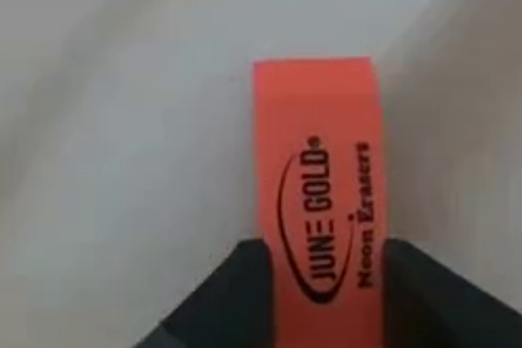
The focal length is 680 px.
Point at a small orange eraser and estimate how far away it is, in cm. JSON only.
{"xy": [321, 225], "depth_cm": 10.5}
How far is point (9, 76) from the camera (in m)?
0.12
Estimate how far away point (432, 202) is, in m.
0.13
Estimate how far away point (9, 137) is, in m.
0.12
